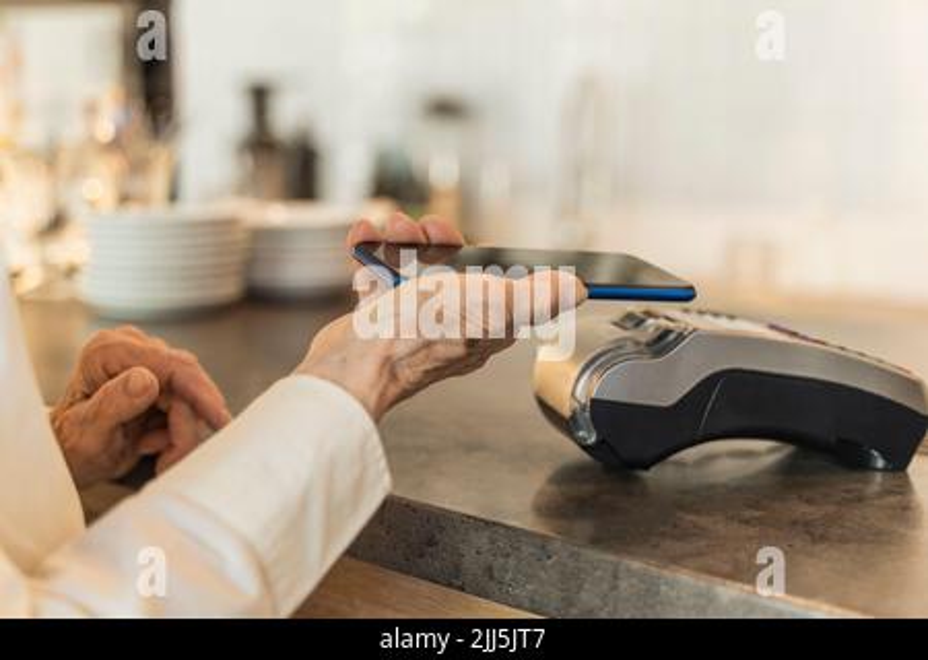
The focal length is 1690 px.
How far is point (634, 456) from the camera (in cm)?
74.8
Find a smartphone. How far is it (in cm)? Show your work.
Location: (584, 265)
Endpoints: (353, 252), (691, 285)
Apparent span = √((691 - 353)² + (285 - 252)²) = 340 px
Physical span ≈ 14.5 cm
Distance from the camera = focal length · physical span / apparent span = 1690 · 14.5 / 340 = 72.1 cm
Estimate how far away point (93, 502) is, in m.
0.828
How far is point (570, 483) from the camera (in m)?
0.747
